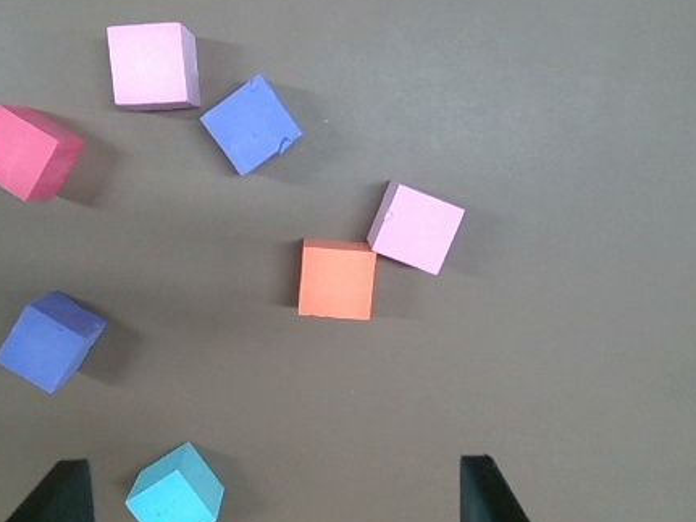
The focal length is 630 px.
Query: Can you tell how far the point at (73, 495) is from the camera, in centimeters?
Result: The depth is 13.7 centimeters.
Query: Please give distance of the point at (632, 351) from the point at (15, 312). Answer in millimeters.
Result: Best guess: 590 millimeters.
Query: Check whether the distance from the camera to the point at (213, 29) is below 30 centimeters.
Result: no
